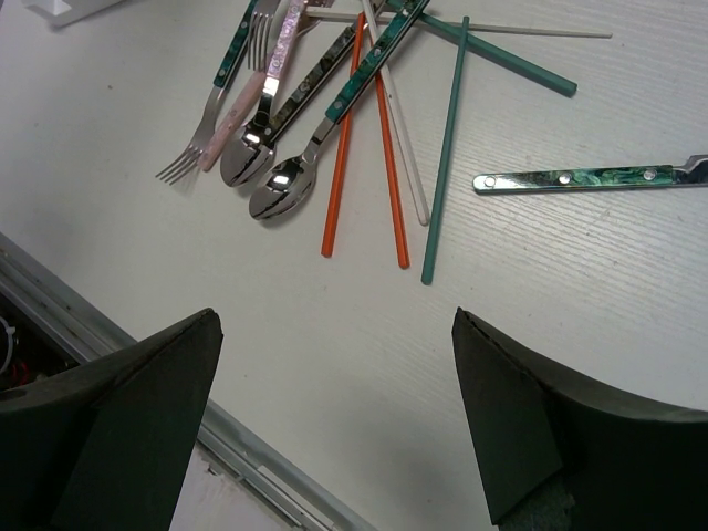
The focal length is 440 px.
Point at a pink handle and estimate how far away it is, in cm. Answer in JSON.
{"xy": [249, 94], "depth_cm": 37.2}
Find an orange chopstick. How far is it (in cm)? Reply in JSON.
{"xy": [340, 166], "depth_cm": 33.4}
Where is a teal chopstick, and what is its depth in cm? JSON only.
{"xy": [444, 170], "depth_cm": 30.5}
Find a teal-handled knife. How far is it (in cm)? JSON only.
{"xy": [649, 174], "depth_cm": 25.7}
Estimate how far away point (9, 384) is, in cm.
45.4
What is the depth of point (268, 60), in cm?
36.7
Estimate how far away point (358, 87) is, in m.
0.320
